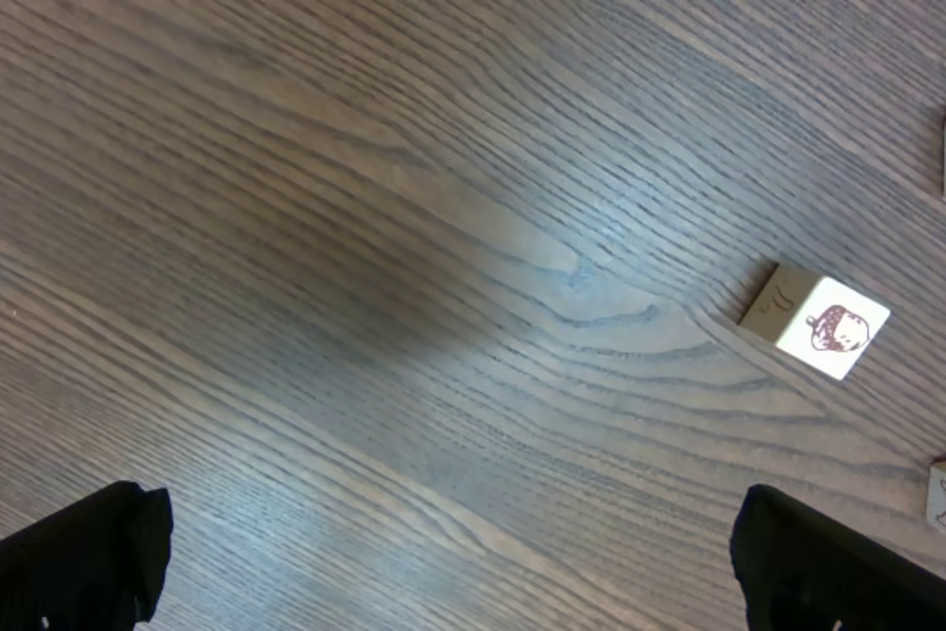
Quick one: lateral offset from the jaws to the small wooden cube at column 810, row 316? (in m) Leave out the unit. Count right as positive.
+0.140
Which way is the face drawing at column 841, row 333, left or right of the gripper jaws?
right
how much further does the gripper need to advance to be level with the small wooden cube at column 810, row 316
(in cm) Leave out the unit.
11.5
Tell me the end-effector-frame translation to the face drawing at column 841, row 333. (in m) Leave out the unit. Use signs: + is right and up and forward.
(+0.152, -0.025, +0.113)
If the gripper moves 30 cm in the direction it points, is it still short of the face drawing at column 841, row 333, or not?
No.
